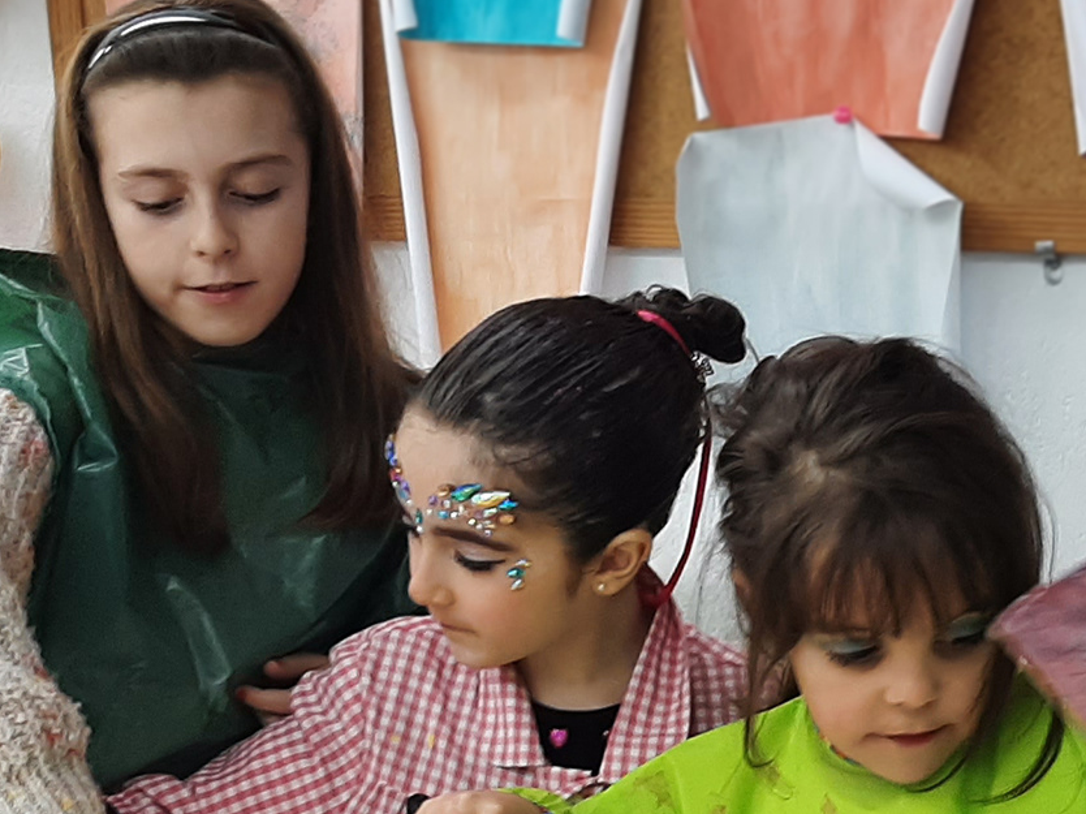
(1) Can I get the width of the paint-smeared paper located at (x=818, y=232) in metres? A rough figure will do.
Solution: Around 0.2 metres.
(2) At what distance from the camera does the paint-smeared paper located at (x=818, y=232) appear in metres? A rough figure will do.
Solution: Around 2.1 metres.
